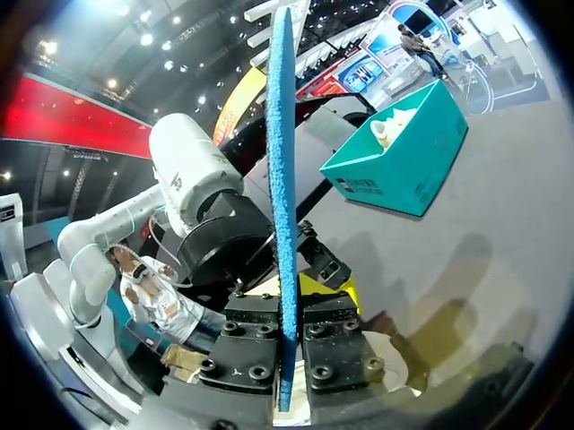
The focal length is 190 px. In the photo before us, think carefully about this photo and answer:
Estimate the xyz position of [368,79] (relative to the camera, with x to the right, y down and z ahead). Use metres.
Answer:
(2.819, -4.655, 5.397)

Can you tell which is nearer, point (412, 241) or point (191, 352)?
point (412, 241)

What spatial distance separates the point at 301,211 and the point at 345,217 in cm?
213.6

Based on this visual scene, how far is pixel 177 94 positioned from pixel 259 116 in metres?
3.96

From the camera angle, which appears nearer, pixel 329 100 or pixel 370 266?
pixel 370 266

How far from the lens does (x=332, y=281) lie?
0.16 meters

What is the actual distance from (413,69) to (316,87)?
3.54m

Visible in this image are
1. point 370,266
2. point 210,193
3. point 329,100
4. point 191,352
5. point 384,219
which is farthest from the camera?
point 329,100

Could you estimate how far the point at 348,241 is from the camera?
436 mm

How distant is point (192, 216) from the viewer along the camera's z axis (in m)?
0.20

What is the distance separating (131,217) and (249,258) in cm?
52.0

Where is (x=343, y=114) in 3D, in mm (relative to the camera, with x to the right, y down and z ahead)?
(778, -1381, 2535)

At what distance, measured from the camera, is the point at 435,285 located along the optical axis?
0.573ft

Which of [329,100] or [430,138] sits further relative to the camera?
[329,100]

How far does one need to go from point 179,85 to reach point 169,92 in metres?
0.38

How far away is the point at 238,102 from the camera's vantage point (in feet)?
17.98

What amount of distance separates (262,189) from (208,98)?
4.80 m

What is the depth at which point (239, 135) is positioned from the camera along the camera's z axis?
249.0 cm

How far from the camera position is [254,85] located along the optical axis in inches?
212.69

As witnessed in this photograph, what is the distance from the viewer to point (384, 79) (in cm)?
484.9

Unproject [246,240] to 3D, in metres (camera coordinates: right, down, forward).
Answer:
(-0.037, 0.028, 0.154)

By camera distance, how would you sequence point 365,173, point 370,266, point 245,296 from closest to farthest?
point 245,296
point 370,266
point 365,173

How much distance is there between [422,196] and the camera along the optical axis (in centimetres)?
27.7
